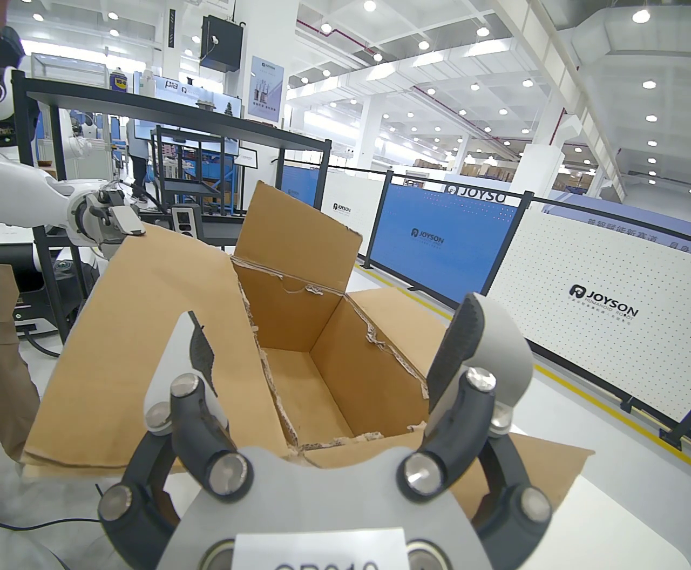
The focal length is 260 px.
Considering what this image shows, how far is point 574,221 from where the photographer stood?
1738 millimetres

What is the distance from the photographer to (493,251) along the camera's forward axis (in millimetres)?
2210

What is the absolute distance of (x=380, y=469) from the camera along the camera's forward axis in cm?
6.2

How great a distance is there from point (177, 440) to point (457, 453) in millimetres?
71

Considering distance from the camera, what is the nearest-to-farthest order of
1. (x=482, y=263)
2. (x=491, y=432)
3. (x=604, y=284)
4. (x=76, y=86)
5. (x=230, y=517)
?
(x=230, y=517), (x=491, y=432), (x=76, y=86), (x=604, y=284), (x=482, y=263)

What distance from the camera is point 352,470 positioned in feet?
0.20

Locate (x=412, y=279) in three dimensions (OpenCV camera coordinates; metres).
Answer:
(0.862, -0.043, 2.874)

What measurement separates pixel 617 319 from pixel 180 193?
9.559 ft

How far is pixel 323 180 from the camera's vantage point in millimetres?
952

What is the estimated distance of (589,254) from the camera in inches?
66.26

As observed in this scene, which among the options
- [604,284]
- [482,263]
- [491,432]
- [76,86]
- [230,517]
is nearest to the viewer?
[230,517]

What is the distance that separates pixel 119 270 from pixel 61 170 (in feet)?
2.84

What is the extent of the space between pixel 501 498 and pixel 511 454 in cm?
1.3

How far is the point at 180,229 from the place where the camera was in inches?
15.22

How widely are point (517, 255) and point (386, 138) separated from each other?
5767 millimetres

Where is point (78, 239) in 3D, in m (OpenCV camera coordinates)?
(-0.364, -0.065, 0.360)

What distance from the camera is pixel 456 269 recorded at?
97.73 inches

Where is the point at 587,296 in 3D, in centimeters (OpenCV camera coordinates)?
(177.1, 7.4, 171.5)

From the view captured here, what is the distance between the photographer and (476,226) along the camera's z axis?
2.29m

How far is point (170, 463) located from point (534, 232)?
2518 mm

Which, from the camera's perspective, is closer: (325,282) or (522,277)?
(325,282)

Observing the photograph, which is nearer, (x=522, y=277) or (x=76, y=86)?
(x=76, y=86)

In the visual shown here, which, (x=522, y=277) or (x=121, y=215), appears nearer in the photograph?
(x=121, y=215)
